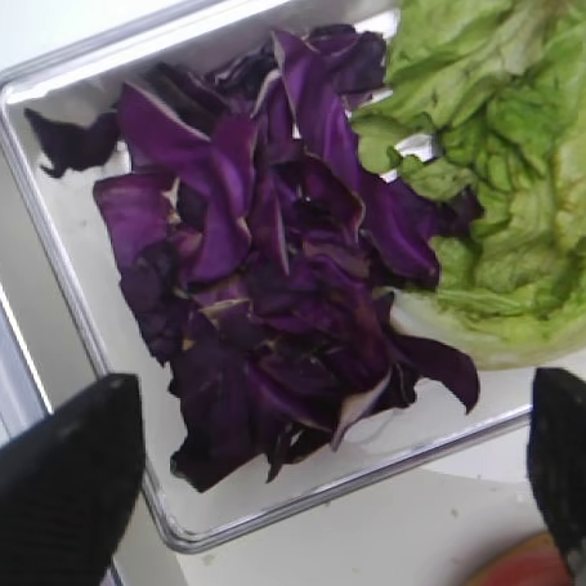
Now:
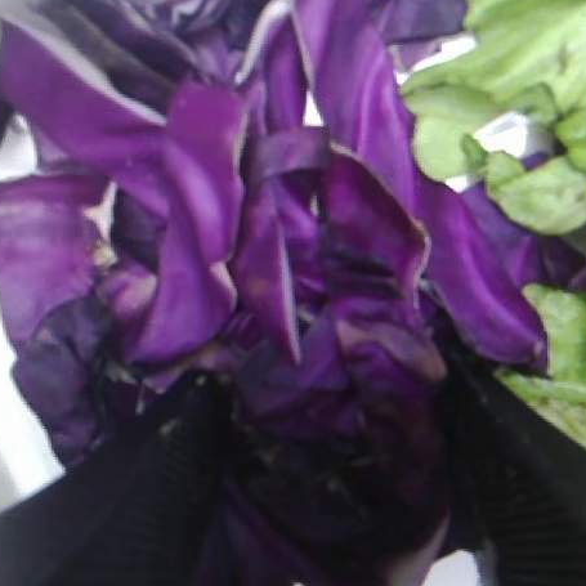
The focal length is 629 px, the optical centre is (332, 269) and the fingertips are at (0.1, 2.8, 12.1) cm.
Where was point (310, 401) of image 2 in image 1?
[295, 303]
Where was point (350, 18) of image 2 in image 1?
[316, 80]
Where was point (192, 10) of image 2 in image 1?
[225, 77]
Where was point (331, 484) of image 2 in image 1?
[312, 360]
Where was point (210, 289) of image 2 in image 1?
[236, 235]
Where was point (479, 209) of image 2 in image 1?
[400, 192]
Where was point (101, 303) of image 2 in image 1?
[170, 246]
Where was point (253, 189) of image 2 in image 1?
[261, 174]
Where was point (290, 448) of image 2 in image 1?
[285, 338]
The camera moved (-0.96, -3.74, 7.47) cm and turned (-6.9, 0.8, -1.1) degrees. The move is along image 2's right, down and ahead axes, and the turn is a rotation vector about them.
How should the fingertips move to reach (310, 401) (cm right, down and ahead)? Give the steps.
In image 1: (295, 303)
Lens distortion: small
Corrected for the turn = (295, 303) rotated by (6.9, -0.8, 1.1) degrees = (286, 226)
Disparity in y = 226 - 401 = -175 px
Pixels from centre = 226 - 269 = -43 px
Depth = (focal length * move down - pixels from centre * move ahead) / disparity = (629 * (-3.74) - (-43) * 7.47) / (-175) = (-2352.46 - (-321.21)) / (-175) = -2031.25 / (-175) = 11.6 cm
Right of the camera = (x - centre x) * depth / focal length = (310 - 332) * 11.6 / 629 = -0.4 cm
Down from the camera = (y - centre y) * depth / focal length = (401 - 269) * 11.6 / 629 = 2.4 cm
From the fingertips = (right, down, depth) - fingertips = (-0.4, 2.4, 11.6) - (0.1, 2.8, 12.1) = (-0.5, -0.4, -0.5) cm
Is that point where the fingertips would close? yes
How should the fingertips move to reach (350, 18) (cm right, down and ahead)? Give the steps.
In image 1: (316, 80)
Lens distortion: small
Corrected for the turn = (316, 80) rotated by (6.9, -0.8, 1.1) degrees = (311, -7)
Disparity in x = 311 - 350 = -39 px
Pixels from centre = 311 - 332 = -21 px
Depth = (focal length * move right - pixels from centre * move ahead) / disparity = (629 * (-0.96) - (-21) * 7.47) / (-39) = (-603.84 - (-156.87)) / (-39) = -446.97 / (-39) = 11.5 cm
Right of the camera = (x - centre x) * depth / focal length = (350 - 332) * 11.5 / 629 = 0.3 cm
Down from the camera = (y - centre y) * depth / focal length = (18 - 269) * 11.5 / 629 = -4.6 cm
From the fingertips = (right, down, depth) - fingertips = (0.3, -4.6, 11.5) - (0.1, 2.8, 12.1) = (0.2, -7.4, -0.6) cm
Is that point where the fingertips would close? no
